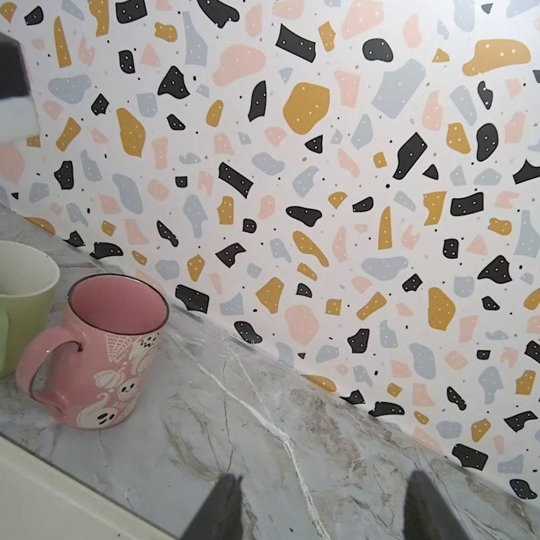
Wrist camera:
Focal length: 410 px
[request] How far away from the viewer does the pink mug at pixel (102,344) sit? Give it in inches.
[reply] I'd say 13.5 in.
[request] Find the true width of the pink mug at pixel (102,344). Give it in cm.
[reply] About 9.2 cm.
